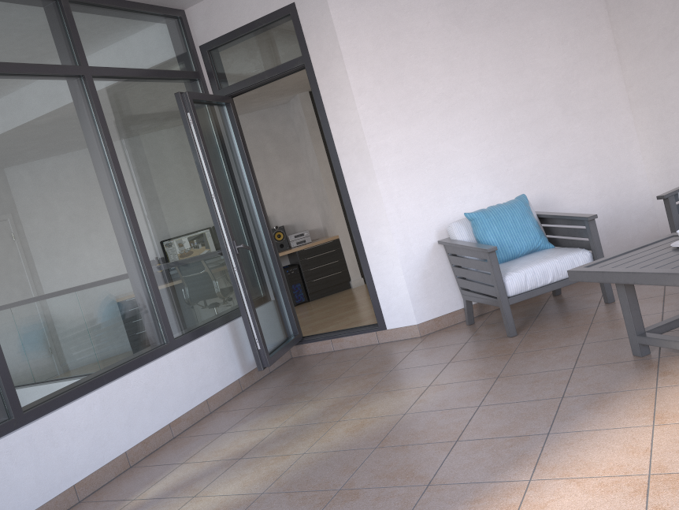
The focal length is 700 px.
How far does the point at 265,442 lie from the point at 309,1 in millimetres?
3107

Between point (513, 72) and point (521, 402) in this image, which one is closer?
point (521, 402)

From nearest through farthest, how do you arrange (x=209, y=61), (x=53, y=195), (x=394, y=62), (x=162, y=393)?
(x=53, y=195) < (x=162, y=393) < (x=394, y=62) < (x=209, y=61)

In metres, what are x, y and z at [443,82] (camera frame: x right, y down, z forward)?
(0.77, -1.28, 5.26)

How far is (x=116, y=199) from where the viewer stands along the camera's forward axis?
175 inches

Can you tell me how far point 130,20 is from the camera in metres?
4.94

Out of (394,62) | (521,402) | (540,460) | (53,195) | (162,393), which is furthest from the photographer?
(394,62)

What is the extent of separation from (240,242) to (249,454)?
1861 mm

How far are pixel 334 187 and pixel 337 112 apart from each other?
433 cm

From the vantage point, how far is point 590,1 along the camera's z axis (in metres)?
5.66

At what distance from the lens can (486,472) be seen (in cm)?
270

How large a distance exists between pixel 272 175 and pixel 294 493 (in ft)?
23.5

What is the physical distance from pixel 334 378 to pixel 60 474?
184cm

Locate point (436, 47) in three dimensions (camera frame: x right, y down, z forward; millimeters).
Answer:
(720, -1536, 5245)

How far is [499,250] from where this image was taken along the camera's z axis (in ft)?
15.9

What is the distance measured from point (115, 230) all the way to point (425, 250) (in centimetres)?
222

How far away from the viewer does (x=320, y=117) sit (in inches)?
204

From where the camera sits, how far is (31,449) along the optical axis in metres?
3.47

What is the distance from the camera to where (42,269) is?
12.6 ft

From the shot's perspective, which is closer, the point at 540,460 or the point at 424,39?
the point at 540,460

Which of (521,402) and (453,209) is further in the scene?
(453,209)

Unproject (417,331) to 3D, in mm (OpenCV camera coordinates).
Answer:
(575, 568, 5196)

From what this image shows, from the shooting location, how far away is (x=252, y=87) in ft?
17.8
